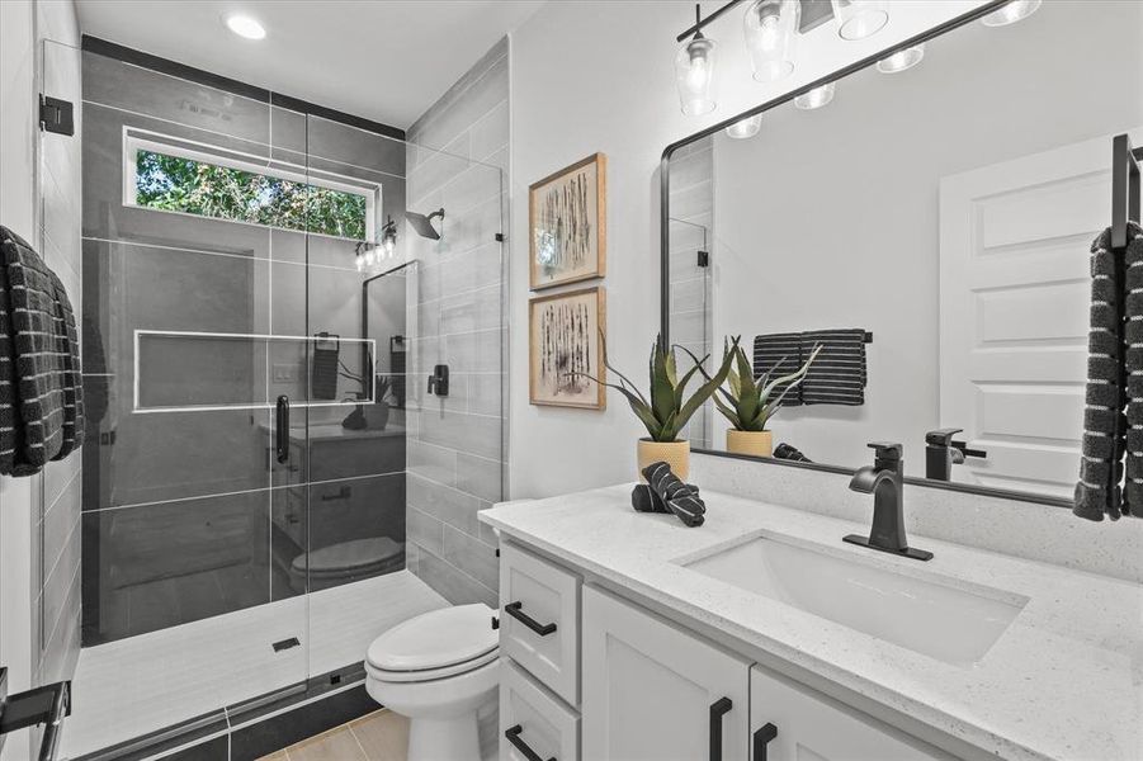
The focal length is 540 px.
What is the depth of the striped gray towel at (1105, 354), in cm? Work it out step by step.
Endpoints: (1112, 229), (1096, 521)
Physical span ≈ 33.6 cm
Span in pixels = √((1112 − 1096)² + (521 − 229)²) = 292 px
Distance from the camera = focal length × physical span / span in pixels = 540 × 33.6 / 292 = 62.1 cm
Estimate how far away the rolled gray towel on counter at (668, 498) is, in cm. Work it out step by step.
Endpoints: (632, 490), (705, 512)
Physical span ≈ 16.7 cm
Span in pixels = √((705 − 632)² + (512 − 490)²) = 76 px
Distance from the camera = focal length × physical span / span in pixels = 540 × 16.7 / 76 = 118.7 cm
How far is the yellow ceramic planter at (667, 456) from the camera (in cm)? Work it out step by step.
Endpoints: (637, 460), (689, 460)
Physical span ≈ 13.3 cm
Span in pixels = 689 − 637 = 52 px
Distance from the camera = focal length × physical span / span in pixels = 540 × 13.3 / 52 = 138.1 cm
